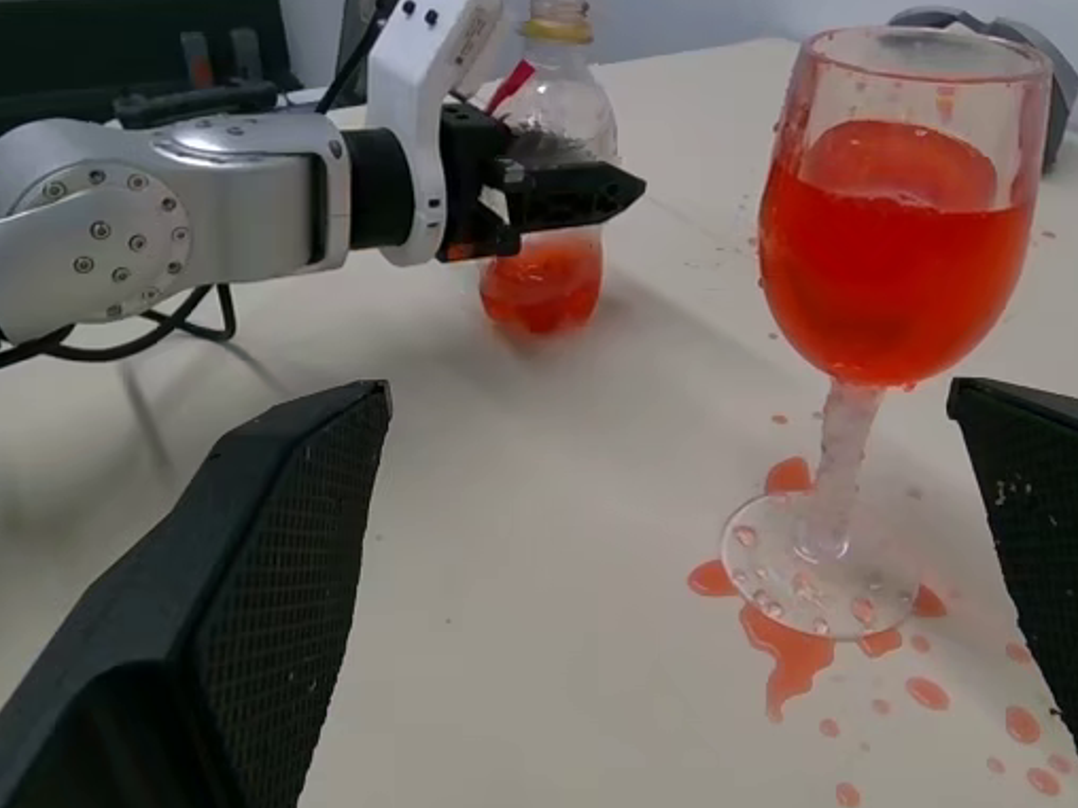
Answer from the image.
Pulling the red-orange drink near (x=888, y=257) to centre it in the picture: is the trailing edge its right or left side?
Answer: right
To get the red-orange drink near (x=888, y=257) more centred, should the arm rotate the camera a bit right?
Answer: yes
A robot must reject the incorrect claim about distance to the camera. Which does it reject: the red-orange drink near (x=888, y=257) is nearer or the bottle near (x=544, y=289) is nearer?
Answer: the bottle is nearer
